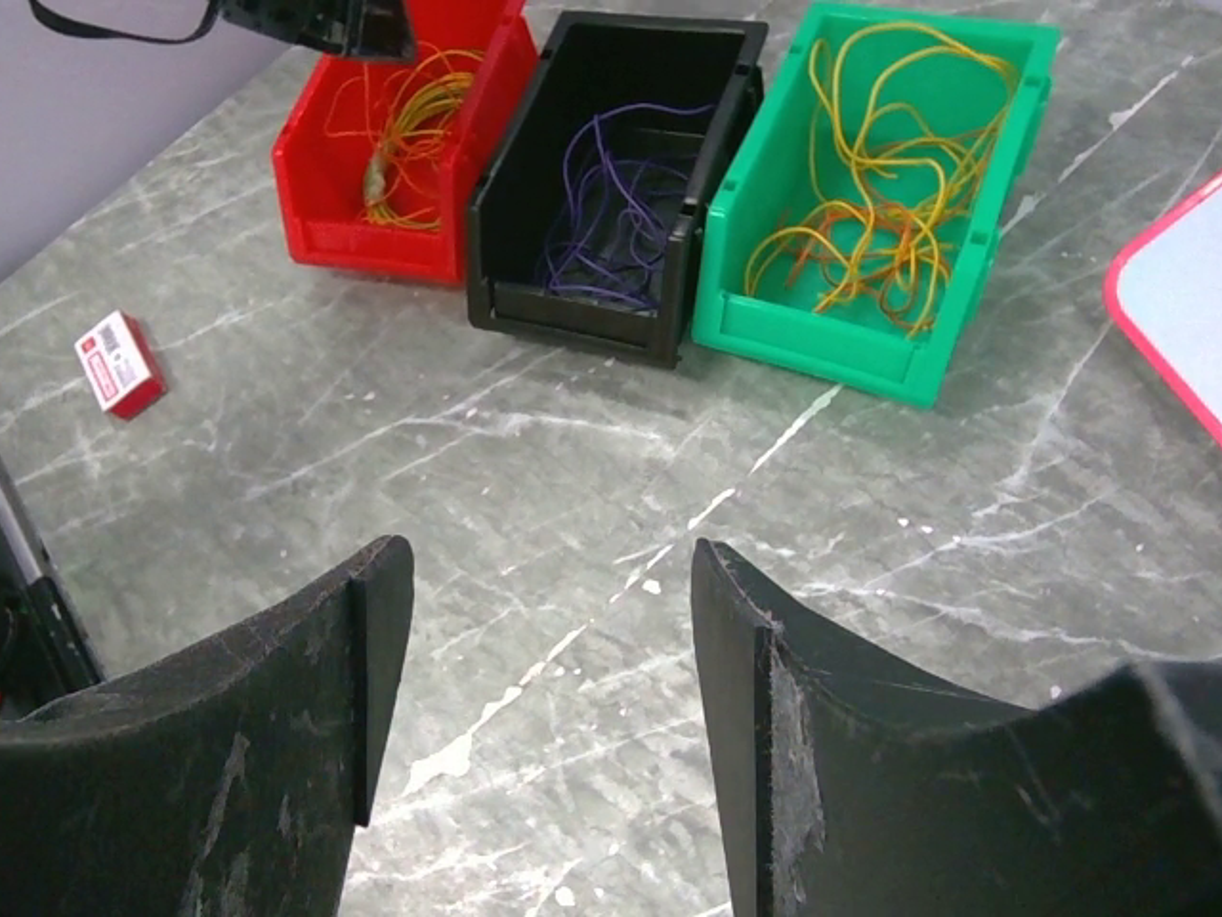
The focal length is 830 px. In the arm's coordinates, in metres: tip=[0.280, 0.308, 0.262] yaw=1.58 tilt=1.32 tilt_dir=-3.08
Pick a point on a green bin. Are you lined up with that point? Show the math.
Green bin: at (827, 354)
Going straight down, the gripper lands at: (699, 732)
Gap right in the image ≈ 0.074 m
Gap up in the image ≈ 0.162 m
Image right, in the arm's axes = (cos(yaw), sin(yaw)) = (cos(1.58), sin(1.58)) = (-0.009, 1.000)
Image up, in the arm's axes = (-sin(yaw), cos(yaw)) = (-1.000, -0.009)
Move = gap right * image right + gap up * image up = 0.074 * (-0.009, 1.000) + 0.162 * (-1.000, -0.009) = (-0.163, 0.073) m
Goal = tip + move = (0.280, 0.308) + (-0.163, 0.073) = (0.117, 0.381) m
Length of the move = sqrt((-0.163)^2 + 0.073^2) = 0.179 m
Lined up (within 0.02 m)? 0.179 >= 0.02, so no
